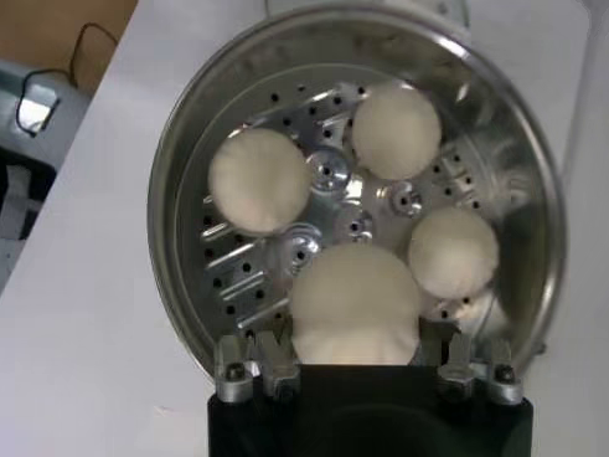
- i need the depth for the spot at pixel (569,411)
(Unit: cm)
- about 46.0 cm
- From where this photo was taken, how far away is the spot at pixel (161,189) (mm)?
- about 256 mm
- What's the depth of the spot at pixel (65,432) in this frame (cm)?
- about 41.6 cm
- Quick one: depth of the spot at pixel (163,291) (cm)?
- about 24.0 cm
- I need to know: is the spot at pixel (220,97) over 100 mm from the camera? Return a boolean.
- true
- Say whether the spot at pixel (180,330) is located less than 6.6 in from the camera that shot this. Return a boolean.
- false
